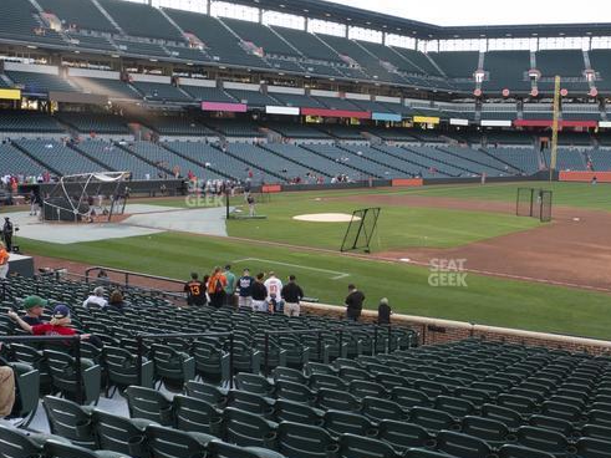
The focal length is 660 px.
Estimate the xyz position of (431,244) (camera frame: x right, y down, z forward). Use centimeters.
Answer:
(689, 85, 3624)

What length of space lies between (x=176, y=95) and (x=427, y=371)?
68.5 metres

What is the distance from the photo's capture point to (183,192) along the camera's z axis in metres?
61.7

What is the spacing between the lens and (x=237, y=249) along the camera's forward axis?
33477 mm

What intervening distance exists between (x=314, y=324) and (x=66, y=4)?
67.6 meters

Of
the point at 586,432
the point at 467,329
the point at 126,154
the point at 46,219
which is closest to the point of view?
the point at 586,432

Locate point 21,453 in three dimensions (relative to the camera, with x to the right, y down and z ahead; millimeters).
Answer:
(-2128, 1685, 5102)

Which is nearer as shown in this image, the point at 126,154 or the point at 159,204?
the point at 159,204

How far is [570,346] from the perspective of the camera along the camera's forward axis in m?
18.4

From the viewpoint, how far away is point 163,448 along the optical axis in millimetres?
5682

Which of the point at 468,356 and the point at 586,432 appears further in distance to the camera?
the point at 468,356

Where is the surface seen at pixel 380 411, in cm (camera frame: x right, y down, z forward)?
(94, 228, 833)

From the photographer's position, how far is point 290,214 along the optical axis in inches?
1892

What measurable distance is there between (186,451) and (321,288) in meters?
20.7

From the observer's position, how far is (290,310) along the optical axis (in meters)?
20.6

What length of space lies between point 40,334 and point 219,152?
65.5m

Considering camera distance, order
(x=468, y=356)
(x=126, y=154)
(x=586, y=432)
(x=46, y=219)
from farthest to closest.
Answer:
(x=126, y=154) → (x=46, y=219) → (x=468, y=356) → (x=586, y=432)

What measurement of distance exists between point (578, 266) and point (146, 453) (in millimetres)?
28450

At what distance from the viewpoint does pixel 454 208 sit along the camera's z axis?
54147 mm

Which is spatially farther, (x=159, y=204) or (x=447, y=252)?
(x=159, y=204)

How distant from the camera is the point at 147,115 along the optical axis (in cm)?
7852

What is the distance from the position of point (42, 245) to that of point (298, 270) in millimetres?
13284

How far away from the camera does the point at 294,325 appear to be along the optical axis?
54.4 ft
